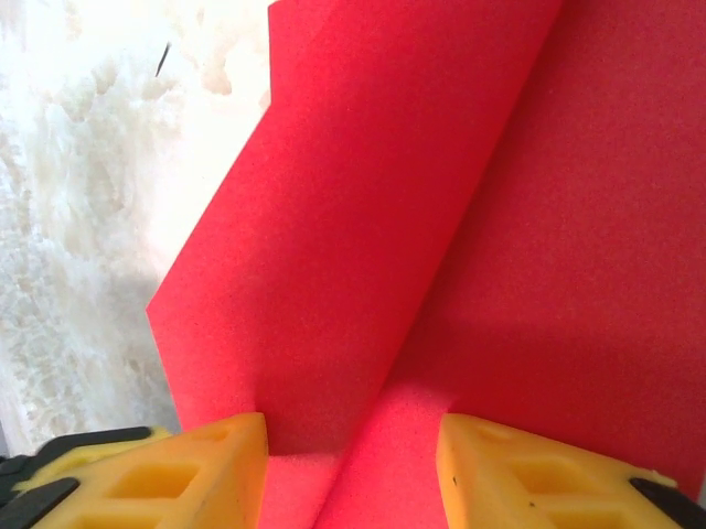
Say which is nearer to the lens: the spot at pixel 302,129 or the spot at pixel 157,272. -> spot at pixel 302,129
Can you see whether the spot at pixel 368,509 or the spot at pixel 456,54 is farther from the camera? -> spot at pixel 368,509
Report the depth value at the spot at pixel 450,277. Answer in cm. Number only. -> 7.6
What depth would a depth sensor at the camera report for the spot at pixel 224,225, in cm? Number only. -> 9.3
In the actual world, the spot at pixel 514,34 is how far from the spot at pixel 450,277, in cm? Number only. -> 3.9
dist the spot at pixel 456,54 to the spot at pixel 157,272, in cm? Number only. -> 13.8
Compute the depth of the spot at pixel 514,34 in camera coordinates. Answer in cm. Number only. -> 6.3
